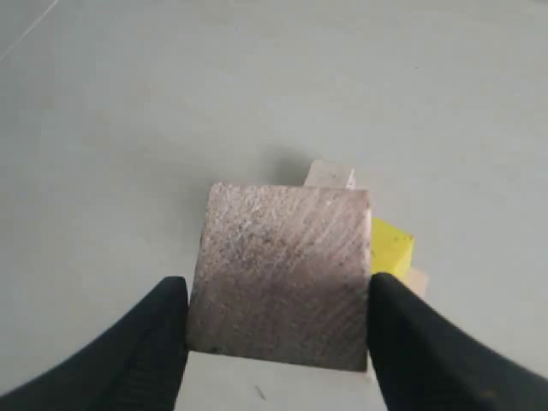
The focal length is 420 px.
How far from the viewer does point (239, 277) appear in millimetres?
112

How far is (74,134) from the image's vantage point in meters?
0.566

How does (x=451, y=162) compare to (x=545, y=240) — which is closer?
(x=545, y=240)

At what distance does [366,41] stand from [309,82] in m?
0.083

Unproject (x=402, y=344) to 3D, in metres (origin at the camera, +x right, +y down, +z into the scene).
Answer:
(0.028, 0.033, 0.091)

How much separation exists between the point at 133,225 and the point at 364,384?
0.446m

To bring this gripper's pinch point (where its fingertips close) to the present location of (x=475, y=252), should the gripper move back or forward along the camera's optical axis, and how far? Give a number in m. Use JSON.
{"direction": "forward", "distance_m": 0.248}

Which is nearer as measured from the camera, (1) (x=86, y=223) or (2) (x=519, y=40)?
(2) (x=519, y=40)

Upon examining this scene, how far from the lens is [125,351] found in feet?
0.262

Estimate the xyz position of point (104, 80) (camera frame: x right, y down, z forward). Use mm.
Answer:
(-238, -155, 599)

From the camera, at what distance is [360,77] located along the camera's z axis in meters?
0.481

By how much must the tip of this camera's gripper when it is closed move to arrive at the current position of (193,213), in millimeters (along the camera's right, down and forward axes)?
(-89, -8, 343)

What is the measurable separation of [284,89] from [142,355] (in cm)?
44.8

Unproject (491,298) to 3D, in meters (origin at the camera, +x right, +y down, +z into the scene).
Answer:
(0.180, 0.089, 0.349)

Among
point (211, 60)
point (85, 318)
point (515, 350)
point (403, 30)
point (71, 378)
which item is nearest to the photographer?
point (71, 378)

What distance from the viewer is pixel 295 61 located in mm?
518

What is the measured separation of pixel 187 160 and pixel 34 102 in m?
0.287

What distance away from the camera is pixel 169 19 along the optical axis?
61.7 cm

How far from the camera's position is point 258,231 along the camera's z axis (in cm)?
11.5

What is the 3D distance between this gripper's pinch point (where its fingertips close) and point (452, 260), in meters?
0.295

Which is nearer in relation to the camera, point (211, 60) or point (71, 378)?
point (71, 378)

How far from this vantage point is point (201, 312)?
11.2 centimetres

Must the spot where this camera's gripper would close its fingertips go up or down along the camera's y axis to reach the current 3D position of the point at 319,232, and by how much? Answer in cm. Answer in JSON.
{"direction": "up", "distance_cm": 2.2}

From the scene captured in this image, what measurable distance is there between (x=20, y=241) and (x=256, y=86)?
13.39 inches

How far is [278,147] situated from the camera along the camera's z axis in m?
0.470

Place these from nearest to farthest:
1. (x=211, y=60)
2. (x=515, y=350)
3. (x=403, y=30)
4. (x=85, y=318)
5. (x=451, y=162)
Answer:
1. (x=515, y=350)
2. (x=451, y=162)
3. (x=85, y=318)
4. (x=403, y=30)
5. (x=211, y=60)

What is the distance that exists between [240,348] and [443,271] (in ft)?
1.082
